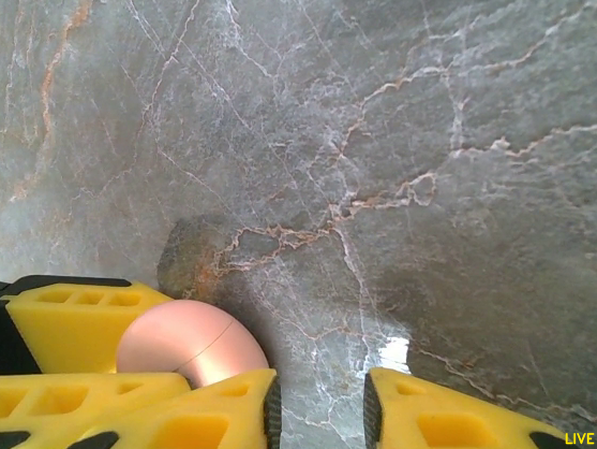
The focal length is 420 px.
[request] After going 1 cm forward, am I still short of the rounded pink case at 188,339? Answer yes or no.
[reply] Yes.
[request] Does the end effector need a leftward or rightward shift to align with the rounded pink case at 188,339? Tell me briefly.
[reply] Relative to the end effector, the rounded pink case at 188,339 falls on the left.
